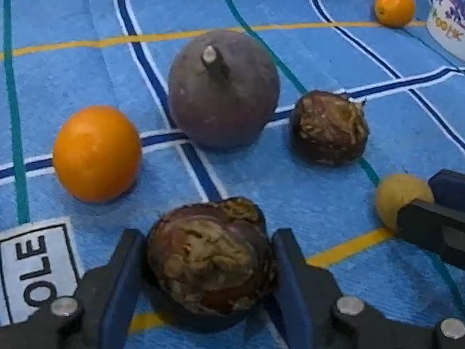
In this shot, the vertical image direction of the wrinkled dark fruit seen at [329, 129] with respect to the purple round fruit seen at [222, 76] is down.
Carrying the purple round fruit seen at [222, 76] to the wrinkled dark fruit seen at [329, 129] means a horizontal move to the right in the frame.
